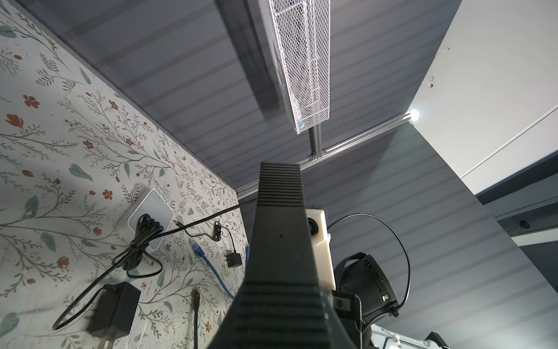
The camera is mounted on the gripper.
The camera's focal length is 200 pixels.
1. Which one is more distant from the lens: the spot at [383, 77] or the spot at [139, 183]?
the spot at [383, 77]
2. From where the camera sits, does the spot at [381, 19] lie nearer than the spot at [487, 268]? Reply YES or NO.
YES
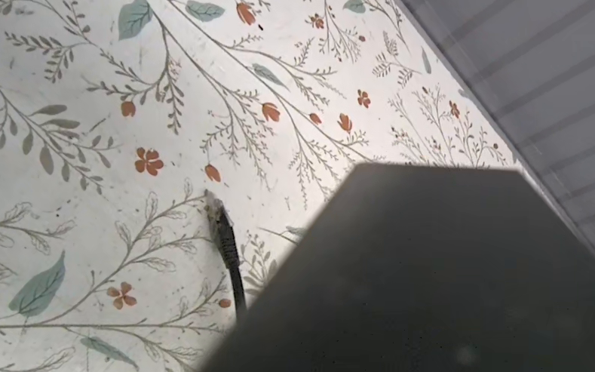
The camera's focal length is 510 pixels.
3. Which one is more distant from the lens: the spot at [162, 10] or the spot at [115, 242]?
the spot at [162, 10]
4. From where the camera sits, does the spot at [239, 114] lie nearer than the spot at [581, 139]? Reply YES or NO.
YES
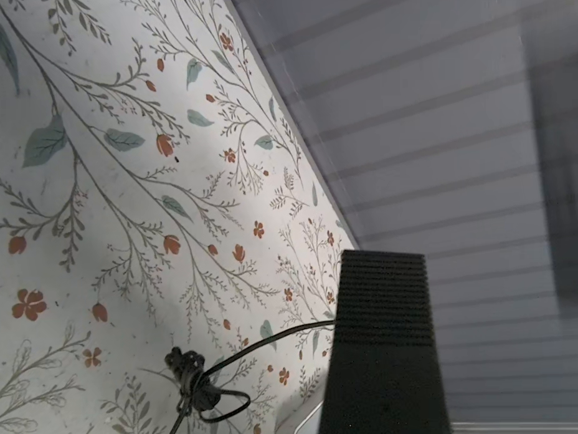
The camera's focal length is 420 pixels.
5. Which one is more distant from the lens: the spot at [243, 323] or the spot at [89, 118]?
the spot at [243, 323]
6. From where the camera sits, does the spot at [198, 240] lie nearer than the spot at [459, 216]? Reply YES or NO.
YES
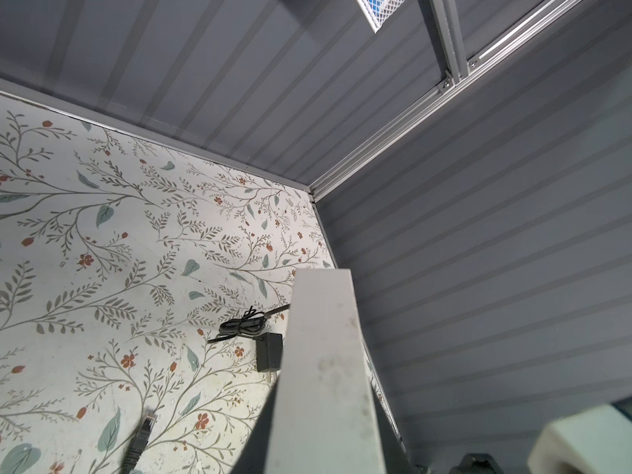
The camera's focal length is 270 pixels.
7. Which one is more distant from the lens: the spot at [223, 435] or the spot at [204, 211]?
the spot at [204, 211]
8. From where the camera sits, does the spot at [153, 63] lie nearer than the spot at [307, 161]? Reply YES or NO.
YES
